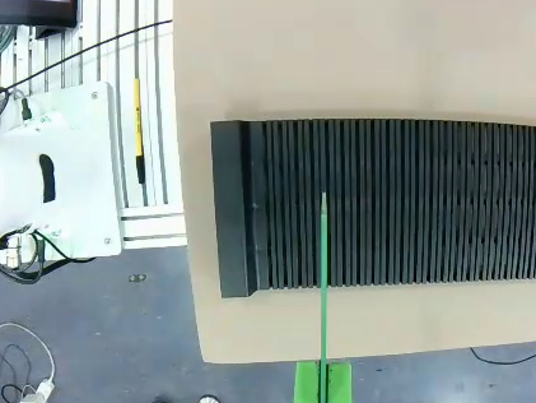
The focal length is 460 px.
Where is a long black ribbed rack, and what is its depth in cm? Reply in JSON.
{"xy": [437, 202], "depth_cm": 47.5}
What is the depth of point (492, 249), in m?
0.490
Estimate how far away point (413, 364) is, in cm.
155.3
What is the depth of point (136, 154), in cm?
58.9
